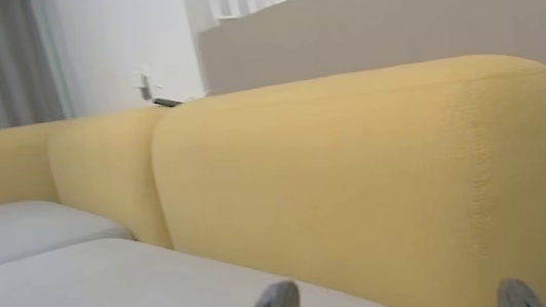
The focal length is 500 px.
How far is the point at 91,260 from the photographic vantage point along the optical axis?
3.848ft

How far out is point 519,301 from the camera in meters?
0.09

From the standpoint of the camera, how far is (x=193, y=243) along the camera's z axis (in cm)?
140.2

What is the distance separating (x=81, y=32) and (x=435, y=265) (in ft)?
8.14

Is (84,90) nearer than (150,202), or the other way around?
(150,202)

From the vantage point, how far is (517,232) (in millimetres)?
637

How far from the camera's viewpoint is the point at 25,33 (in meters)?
3.40

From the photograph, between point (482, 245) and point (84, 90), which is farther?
point (84, 90)

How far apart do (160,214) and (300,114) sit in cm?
80.4

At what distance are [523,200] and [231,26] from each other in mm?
1180

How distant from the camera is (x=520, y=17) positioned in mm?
839

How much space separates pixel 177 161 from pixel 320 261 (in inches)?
23.42

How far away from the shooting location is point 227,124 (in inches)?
45.57

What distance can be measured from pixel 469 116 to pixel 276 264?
55.7 cm

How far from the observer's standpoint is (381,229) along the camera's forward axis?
0.75 metres

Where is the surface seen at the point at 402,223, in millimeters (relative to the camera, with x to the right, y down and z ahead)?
(186, 98, 713)

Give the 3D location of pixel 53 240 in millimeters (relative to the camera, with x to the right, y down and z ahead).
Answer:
(-618, 259, 1591)

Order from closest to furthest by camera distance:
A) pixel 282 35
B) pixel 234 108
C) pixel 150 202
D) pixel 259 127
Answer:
pixel 259 127 < pixel 234 108 < pixel 282 35 < pixel 150 202

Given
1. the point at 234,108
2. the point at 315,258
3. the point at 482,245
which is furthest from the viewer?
the point at 234,108

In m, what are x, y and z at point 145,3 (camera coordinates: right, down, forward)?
(-0.435, -0.521, 2.083)

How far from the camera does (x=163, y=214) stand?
158.7 cm

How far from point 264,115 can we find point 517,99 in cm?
50.8

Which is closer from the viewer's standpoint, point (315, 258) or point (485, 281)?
point (485, 281)
